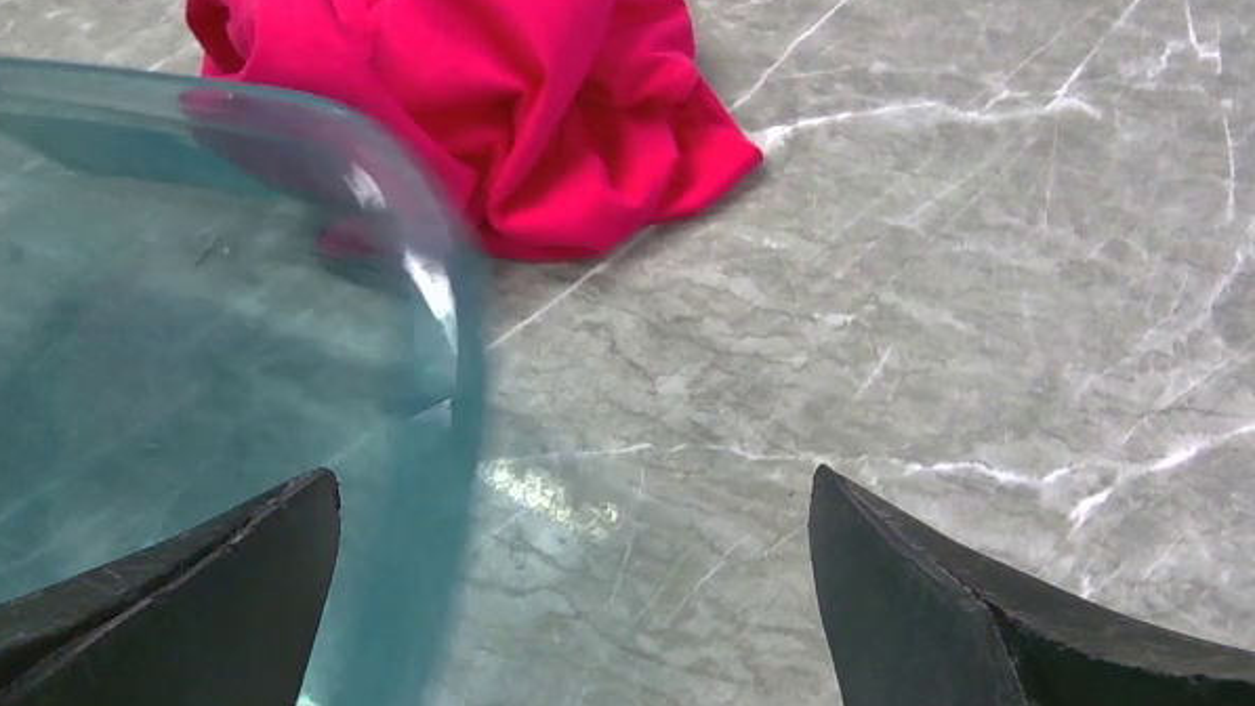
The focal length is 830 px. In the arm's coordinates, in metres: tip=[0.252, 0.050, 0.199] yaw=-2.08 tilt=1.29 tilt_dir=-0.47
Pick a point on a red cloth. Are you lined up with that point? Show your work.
Red cloth: at (524, 51)
Where the gripper would land if lowered straight down: (662, 632)
Offset right in the picture ≈ -0.043 m
Offset up in the picture ≈ 0.218 m
Picture right, in the arm's axes = (cos(yaw), sin(yaw)) = (cos(-2.08), sin(-2.08)) = (-0.487, -0.873)
Picture up, in the arm's axes = (-sin(yaw), cos(yaw)) = (0.873, -0.487)
Move = offset right · picture right + offset up · picture up = -0.043 · (-0.487, -0.873) + 0.218 · (0.873, -0.487) = (0.211, -0.069) m
Goal = tip + move = (0.252, 0.050) + (0.211, -0.069) = (0.463, -0.019) m
Length of the move = √(0.211² + (-0.069)²) = 0.222 m
Lined up (within 0.02 m)? 0.222 ≥ 0.02, so no
